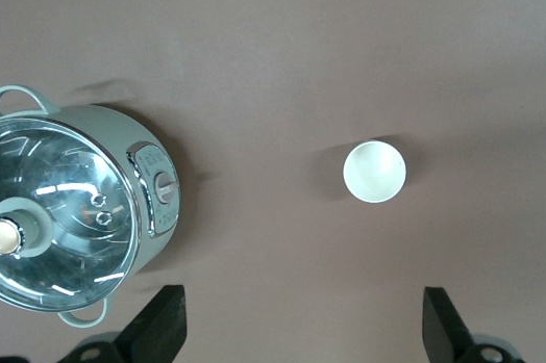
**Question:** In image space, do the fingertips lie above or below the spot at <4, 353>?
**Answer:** Above.

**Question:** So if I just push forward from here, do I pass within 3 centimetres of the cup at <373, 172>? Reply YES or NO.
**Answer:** NO

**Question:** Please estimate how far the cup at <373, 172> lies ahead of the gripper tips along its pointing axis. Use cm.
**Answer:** Approx. 34.8 centimetres.

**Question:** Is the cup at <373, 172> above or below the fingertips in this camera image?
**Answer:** Above.

